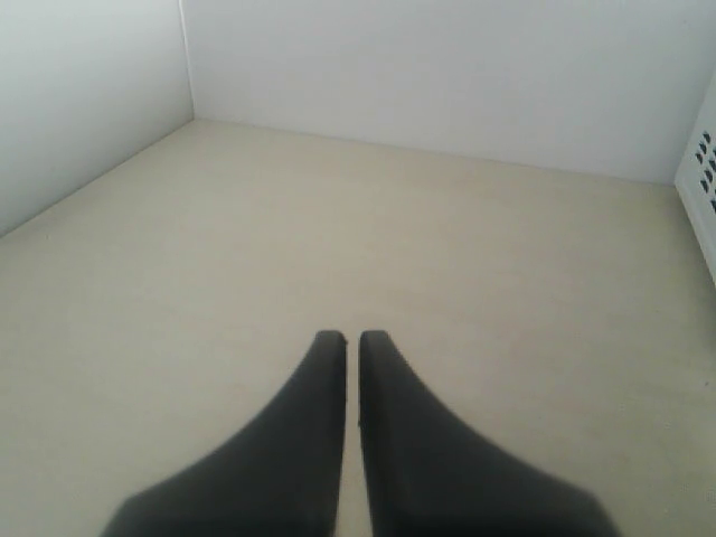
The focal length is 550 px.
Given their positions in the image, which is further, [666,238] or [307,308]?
[666,238]

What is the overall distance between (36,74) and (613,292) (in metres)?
0.527

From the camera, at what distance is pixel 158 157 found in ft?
2.070

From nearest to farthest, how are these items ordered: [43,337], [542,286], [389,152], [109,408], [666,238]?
[109,408] → [43,337] → [542,286] → [666,238] → [389,152]

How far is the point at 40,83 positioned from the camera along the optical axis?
49.9 cm

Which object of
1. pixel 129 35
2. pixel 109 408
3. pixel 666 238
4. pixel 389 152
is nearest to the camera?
pixel 109 408

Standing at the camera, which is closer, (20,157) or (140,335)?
(140,335)

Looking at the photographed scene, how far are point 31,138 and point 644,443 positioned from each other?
53.8 centimetres

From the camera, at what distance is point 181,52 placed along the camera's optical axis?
0.676 m

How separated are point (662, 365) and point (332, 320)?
0.748ft

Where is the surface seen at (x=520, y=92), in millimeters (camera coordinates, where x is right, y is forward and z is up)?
(175, 589, 161)

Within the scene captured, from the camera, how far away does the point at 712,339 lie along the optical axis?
40.1cm

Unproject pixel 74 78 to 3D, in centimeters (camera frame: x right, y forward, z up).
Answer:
(-26.9, 53.3, 15.8)

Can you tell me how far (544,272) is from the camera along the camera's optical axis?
464 millimetres

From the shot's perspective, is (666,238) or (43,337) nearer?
(43,337)

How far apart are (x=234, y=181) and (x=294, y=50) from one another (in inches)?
6.88

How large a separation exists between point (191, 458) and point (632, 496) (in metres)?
0.236

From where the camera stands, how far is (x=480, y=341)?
1.275 feet

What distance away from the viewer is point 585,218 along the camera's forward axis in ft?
1.785

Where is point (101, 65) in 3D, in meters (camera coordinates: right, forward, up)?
(-0.256, 0.560, 0.180)

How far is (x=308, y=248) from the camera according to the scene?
18.92 inches

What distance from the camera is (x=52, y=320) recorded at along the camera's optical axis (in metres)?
0.393

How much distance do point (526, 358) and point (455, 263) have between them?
11.6cm
